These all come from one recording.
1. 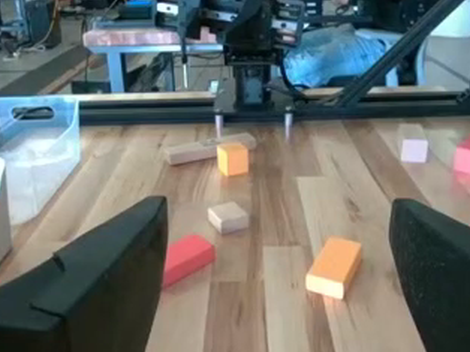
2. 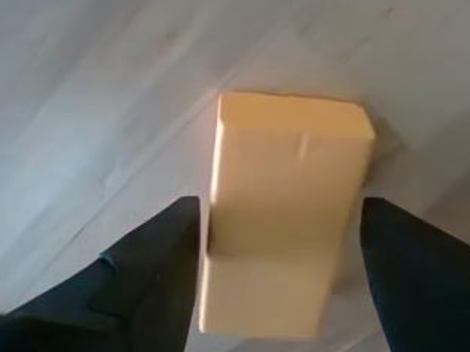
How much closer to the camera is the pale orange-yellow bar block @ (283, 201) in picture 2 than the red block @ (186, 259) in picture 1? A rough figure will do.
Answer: 30cm
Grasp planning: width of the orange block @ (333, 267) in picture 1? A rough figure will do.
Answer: roughly 3cm
